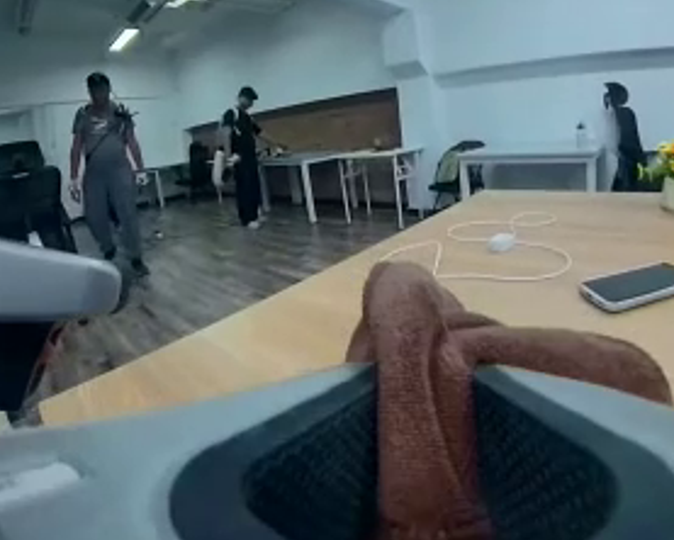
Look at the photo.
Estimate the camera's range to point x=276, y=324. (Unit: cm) approx. 51.1 centimetres
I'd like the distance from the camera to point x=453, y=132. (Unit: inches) approx. 130.2 inches
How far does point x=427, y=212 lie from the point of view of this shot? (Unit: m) approx. 3.657 metres
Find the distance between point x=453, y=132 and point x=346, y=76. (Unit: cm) approx. 151.4 centimetres
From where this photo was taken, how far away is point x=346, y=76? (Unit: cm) approx. 389.7 centimetres
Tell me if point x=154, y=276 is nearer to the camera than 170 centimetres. no
